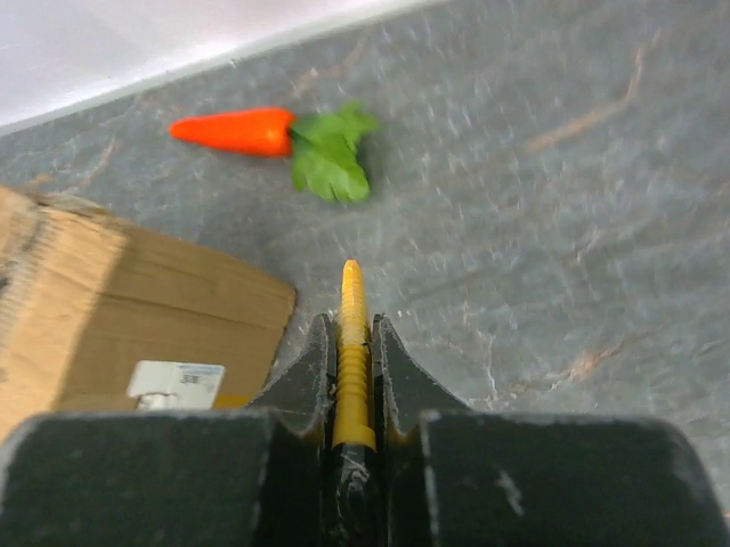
Quick sanity check: point (650, 331) more than 0.18 metres out from the camera? Return a boolean.
true
distance from camera to point (22, 245)?
approx. 0.268 metres
camera distance: point (408, 196) less than point (676, 234)? Return a boolean.
false
What's the distance to point (551, 139) from the camera position?
approx. 0.339 metres
What's the straight distance from point (655, 96) over to point (22, 245)?
approx. 0.435 metres
How far off is point (408, 196) from point (676, 234)?
approx. 0.192 metres
Please tell me whether point (687, 366) or point (655, 96) is farther from the camera.
point (655, 96)
